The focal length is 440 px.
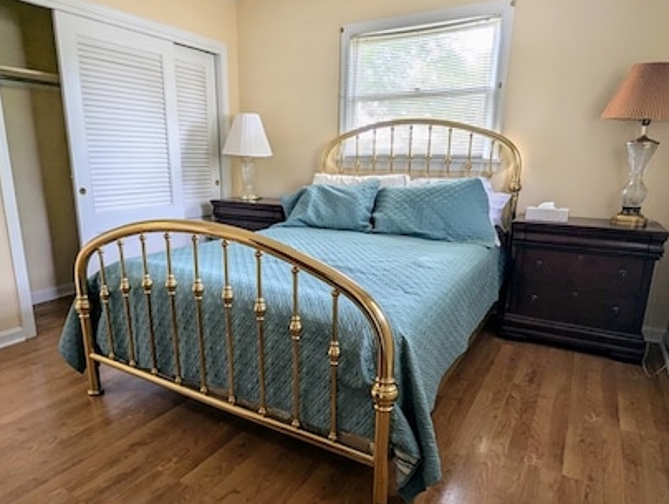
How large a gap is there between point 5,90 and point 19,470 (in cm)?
275

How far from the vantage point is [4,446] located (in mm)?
1664

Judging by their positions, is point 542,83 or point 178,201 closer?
point 542,83

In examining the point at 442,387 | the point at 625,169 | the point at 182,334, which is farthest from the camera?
the point at 625,169

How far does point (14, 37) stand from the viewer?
3.18 metres

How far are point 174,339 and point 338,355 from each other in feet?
2.52

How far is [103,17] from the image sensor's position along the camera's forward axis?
2879 millimetres

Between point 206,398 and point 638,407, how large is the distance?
1.94 metres

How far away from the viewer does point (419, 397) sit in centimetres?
133

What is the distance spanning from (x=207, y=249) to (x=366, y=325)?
110cm

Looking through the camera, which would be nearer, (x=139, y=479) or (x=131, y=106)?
(x=139, y=479)

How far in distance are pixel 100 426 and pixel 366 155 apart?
260cm

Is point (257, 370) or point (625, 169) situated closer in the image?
point (257, 370)

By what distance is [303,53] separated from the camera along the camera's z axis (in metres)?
3.65

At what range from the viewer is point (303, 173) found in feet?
12.5

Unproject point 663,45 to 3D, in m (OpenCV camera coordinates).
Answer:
(1.83, -1.15, 2.61)

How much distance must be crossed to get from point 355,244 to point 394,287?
778 mm

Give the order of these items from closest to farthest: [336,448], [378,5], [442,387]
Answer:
[336,448]
[442,387]
[378,5]

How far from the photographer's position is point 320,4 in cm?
351

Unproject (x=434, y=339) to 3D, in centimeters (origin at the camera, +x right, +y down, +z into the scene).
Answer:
(35, 31, 161)

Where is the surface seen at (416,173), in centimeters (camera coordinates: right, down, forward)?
(60, -58, 339)

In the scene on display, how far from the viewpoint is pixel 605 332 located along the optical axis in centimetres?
259

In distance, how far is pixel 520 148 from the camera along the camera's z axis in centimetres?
303
